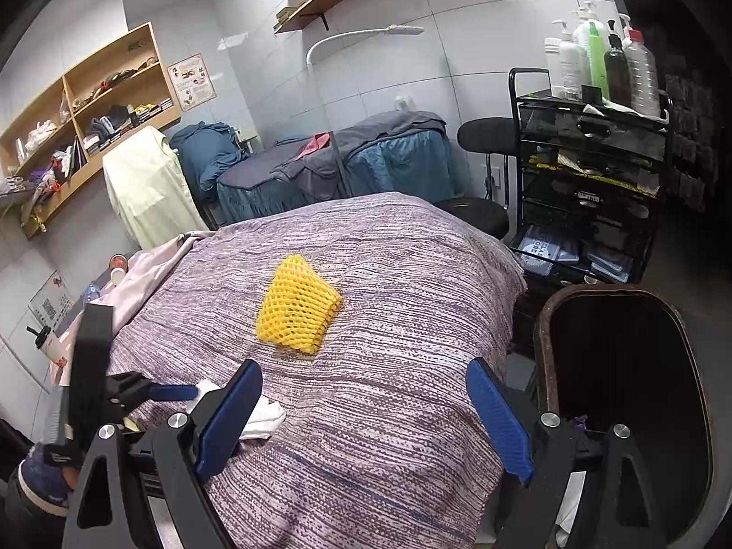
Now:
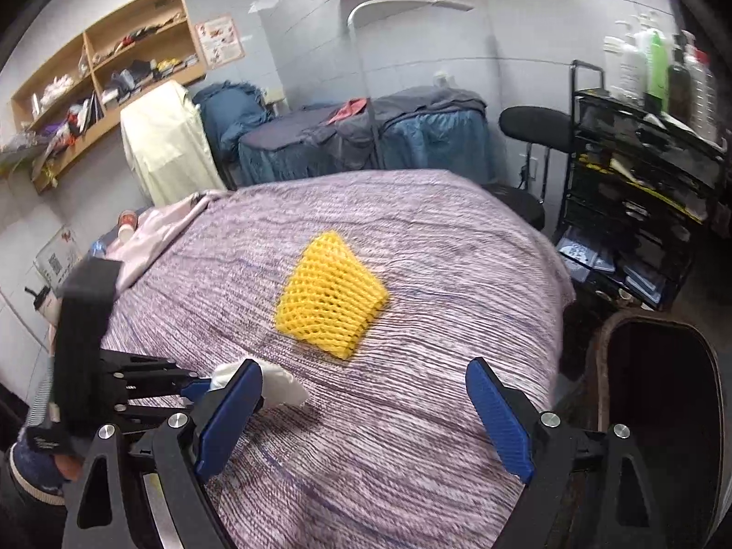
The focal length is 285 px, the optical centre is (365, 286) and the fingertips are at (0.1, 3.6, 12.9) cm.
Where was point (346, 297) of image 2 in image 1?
[308, 304]
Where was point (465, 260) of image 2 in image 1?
[403, 263]
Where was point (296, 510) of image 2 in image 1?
[273, 466]
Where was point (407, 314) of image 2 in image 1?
[356, 310]
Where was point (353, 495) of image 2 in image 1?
[315, 448]
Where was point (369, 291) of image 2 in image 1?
[326, 297]
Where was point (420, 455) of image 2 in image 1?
[366, 412]
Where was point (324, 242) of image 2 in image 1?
[289, 263]
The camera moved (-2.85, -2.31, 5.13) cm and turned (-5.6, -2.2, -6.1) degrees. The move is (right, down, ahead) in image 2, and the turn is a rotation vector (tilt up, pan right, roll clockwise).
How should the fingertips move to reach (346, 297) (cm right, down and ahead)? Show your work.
In image 1: (308, 304)
Lens distortion: small
Corrected for the turn = (308, 304) rotated by (5.6, 2.2, 6.1) degrees = (319, 271)
Parallax in x = 319 - 346 = -27 px
Pixels from centre = 319 - 365 = -46 px
Depth = (focal length * move right - pixels from centre * move ahead) / parallax = (285 * (-2.85) - (-46) * 5.13) / (-27) = (-812.25 - (-235.98)) / (-27) = -576.27 / (-27) = 21.3 cm
Right of the camera = (x - centre x) * depth / focal length = (346 - 365) * 21.3 / 285 = -1.4 cm
Down from the camera = (y - centre y) * depth / focal length = (297 - 286) * 21.3 / 285 = 0.8 cm
Offset = (right, down, depth) - fingertips = (-1.4, 0.8, 21.3) - (0.1, 3.6, 12.9) = (-1.5, -2.8, 8.4) cm
Between the fingers? no
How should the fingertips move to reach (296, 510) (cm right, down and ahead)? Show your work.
In image 1: (273, 466)
Lens distortion: too large to triangulate
Depth: about 11.2 cm
Right of the camera: about -3.6 cm
Down from the camera: about 11.8 cm
Offset = (right, down, depth) - fingertips = (-3.6, 11.8, 11.2) - (0.1, 3.6, 12.9) = (-3.7, 8.2, -1.7) cm
Between the fingers? no
